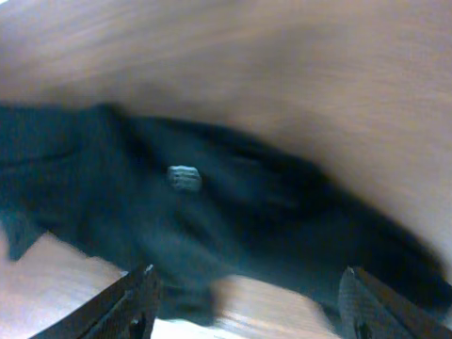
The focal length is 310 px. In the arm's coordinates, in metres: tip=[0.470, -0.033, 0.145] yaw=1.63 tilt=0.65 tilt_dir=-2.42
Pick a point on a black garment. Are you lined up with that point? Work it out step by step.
Black garment: pixel (66, 169)
Where the gripper would land if it went straight down: (331, 230)
Offset right in the image ≈ -0.272 m
Offset up in the image ≈ 0.049 m
Image right, in the arm's axes = (cos(yaw), sin(yaw)) = (cos(1.63), sin(1.63)) = (-0.059, 0.998)
Image up, in the arm's axes = (-sin(yaw), cos(yaw)) = (-0.998, -0.059)
Move = offset right × image right + offset up × image up = -0.272 × (-0.059, 0.998) + 0.049 × (-0.998, -0.059) = (-0.033, -0.274) m
Goal = tip + move = (0.470, -0.033) + (-0.033, -0.274) = (0.437, -0.307) m
Distance to move = √((-0.033)² + (-0.274)²) = 0.276 m
Lined up (within 0.02 m)? 0.276 ≥ 0.02, so no
